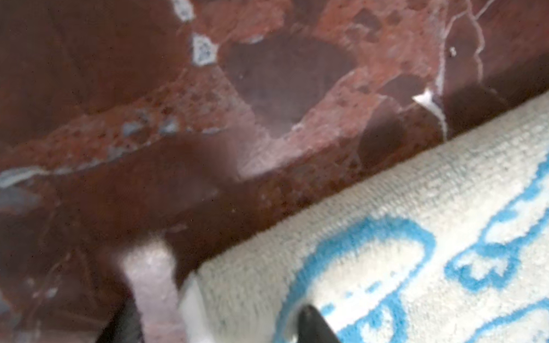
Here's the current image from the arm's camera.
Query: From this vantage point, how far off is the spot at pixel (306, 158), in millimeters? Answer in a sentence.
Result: The z-distance from the camera to the spot at pixel (306, 158) is 97 mm.
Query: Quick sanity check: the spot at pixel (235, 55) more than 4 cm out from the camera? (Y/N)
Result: Y.
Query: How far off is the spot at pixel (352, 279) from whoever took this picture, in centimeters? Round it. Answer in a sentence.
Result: The distance from the camera to the spot at pixel (352, 279) is 10 cm.
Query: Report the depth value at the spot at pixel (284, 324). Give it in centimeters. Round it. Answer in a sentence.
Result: Along the camera's viewing axis, the spot at pixel (284, 324) is 9 cm out.
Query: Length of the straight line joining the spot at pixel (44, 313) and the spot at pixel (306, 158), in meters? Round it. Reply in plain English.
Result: Straight-line distance, the spot at pixel (44, 313) to the spot at pixel (306, 158): 0.07 m.
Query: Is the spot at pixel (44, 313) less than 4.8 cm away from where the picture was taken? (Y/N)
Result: N.
